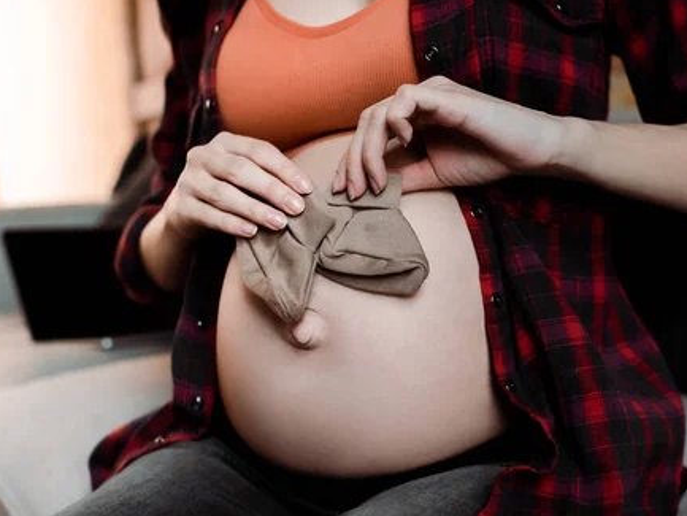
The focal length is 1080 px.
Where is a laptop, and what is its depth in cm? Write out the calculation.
Location: (76, 286)
Edges: (2, 240), (168, 331)
Span in pixels = √((168 − 2)² + (331 − 240)²) = 189 px
Real span ≈ 30.0 cm
Depth = focal length × real span / span in pixels = 1080 × 30.0 / 189 = 171.4 cm
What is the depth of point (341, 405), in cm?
97.1
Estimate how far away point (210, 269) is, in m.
1.129
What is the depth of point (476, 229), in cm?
101.1
